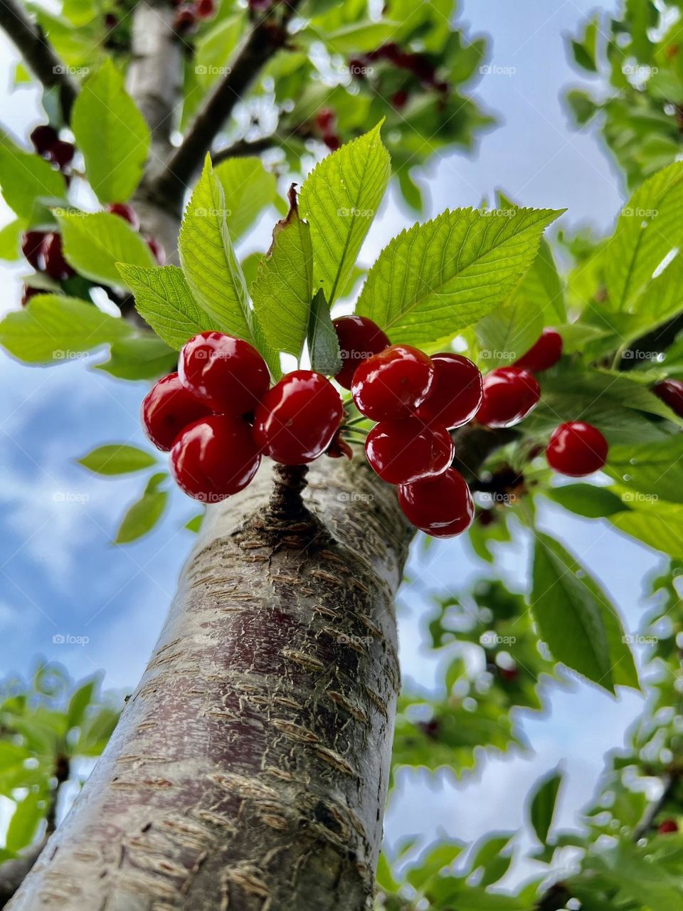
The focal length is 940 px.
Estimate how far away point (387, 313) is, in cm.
25.8
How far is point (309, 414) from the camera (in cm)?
22.8
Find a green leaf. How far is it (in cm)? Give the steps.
Position in the image: (449, 272)
Endpoints: (361, 314), (558, 212)
Size in the image = √((558 − 361)² + (314 − 212)²) = 222 px
Physical size ≈ 5.8 cm
Depth = focal length × physical size ÷ size in the image = 940 × 5.8 ÷ 222 = 24.6 cm
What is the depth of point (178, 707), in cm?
21.0
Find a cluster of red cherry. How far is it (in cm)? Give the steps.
Position in the image: (54, 251)
Endpoints: (30, 262), (139, 226)
Size in the image = √((139 − 30)² + (262 − 226)²) = 115 px
Physical size ≈ 5.2 cm
Depth = focal length × physical size ÷ size in the image = 940 × 5.2 ÷ 115 = 42.5 cm
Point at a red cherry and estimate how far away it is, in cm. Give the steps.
Position in the image: (298, 418)
Endpoints: (272, 458), (324, 377)
Size in the image = √((324 − 272)² + (458 − 377)²) = 96 px
Physical size ≈ 2.4 cm
Depth = focal length × physical size ÷ size in the image = 940 × 2.4 ÷ 96 = 23.5 cm
